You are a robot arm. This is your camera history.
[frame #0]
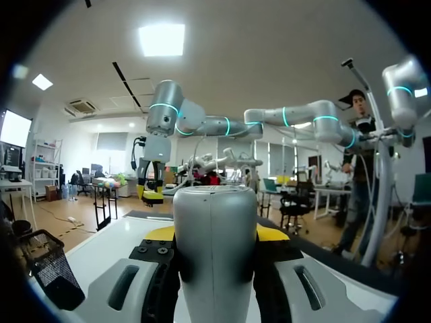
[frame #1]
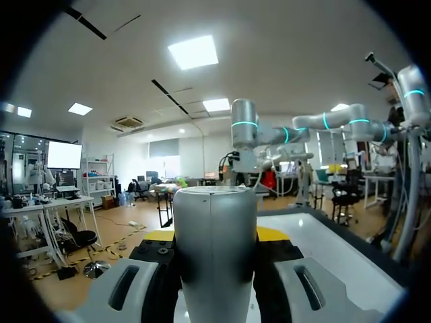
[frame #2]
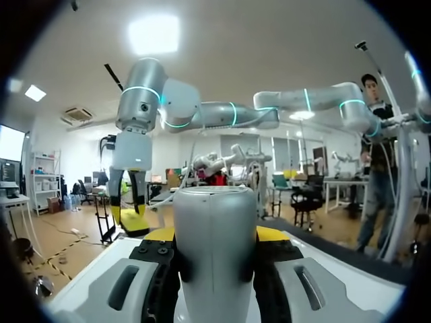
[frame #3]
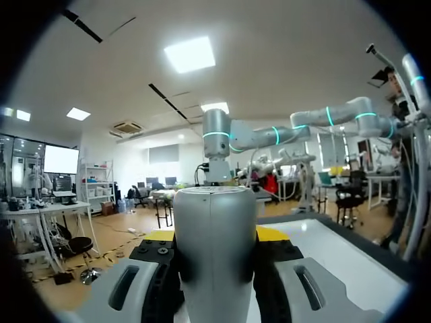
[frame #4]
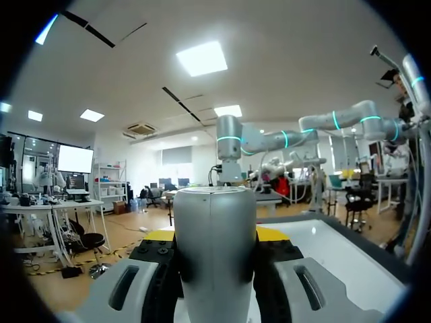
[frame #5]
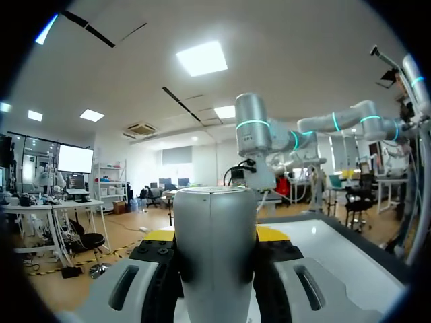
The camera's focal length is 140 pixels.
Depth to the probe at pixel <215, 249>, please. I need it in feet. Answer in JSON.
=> {"value_ft": 0.2}
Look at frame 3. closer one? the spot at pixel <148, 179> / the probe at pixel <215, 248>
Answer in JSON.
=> {"value": "probe at pixel <215, 248>"}
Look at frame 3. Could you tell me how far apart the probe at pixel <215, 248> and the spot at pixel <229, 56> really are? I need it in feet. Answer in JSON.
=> {"value_ft": 7.3}
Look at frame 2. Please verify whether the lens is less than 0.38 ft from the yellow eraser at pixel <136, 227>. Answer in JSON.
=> {"value": false}
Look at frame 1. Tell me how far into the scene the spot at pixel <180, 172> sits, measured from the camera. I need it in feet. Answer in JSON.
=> {"value_ft": 16.5}
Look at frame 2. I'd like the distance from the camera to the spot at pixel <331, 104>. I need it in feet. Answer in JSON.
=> {"value_ft": 1.2}
